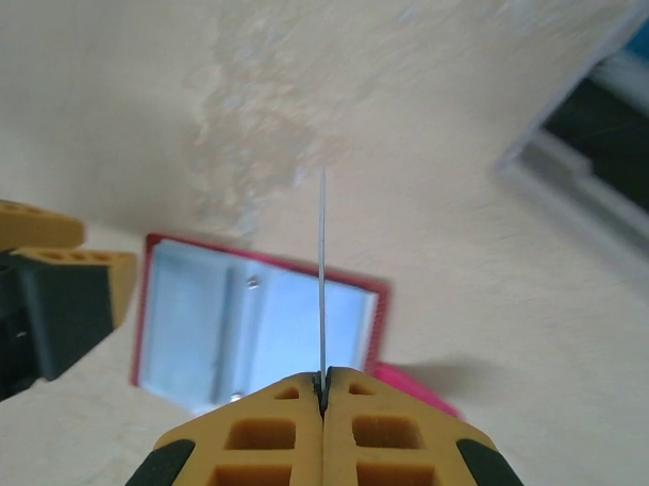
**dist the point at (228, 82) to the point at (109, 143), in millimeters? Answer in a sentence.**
In the real scene, the point at (228, 82) and the point at (109, 143) are separated by 100 millimeters, point to point.

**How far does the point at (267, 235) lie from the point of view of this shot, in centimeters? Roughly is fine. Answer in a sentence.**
From the viewpoint of this photo, the point at (267, 235) is 24 centimeters away.

